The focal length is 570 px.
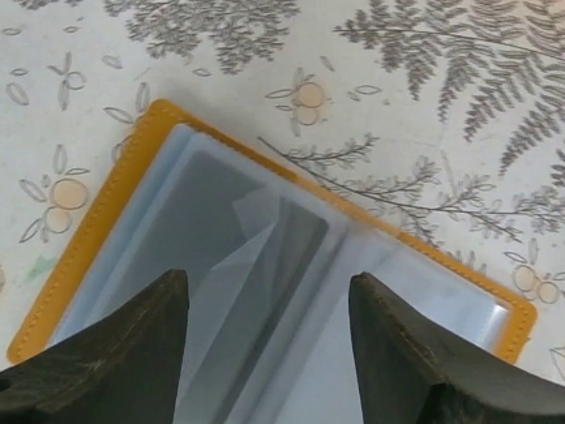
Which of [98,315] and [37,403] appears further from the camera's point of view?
[98,315]

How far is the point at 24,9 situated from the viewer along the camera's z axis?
0.666 feet

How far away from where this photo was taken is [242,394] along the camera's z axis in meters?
0.189

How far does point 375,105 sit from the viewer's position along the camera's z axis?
213 millimetres

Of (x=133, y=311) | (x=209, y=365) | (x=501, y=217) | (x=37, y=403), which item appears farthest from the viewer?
(x=501, y=217)

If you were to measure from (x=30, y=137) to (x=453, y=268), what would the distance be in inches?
6.26

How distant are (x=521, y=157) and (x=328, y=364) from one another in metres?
0.108

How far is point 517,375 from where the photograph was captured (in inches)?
3.24

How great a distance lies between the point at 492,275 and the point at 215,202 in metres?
0.106

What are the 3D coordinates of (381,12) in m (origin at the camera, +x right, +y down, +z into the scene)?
(0.038, -0.076, 0.217)

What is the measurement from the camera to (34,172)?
0.648 ft

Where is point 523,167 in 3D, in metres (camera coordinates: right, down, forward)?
(0.092, -0.017, 0.216)

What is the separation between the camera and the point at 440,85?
216 mm

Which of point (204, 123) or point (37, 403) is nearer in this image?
point (37, 403)

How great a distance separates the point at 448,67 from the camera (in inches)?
8.56

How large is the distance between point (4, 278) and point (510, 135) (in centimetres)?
19.3

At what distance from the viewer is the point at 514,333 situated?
0.670 feet

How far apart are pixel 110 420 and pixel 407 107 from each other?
0.549 feet

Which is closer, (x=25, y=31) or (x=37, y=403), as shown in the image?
(x=37, y=403)

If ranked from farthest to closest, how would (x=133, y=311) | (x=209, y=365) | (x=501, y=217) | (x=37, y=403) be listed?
(x=501, y=217) > (x=209, y=365) > (x=133, y=311) > (x=37, y=403)

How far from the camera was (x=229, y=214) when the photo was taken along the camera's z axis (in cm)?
20.1

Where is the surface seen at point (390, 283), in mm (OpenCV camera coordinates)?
(38, 25, 199)

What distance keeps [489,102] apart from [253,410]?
0.143 metres
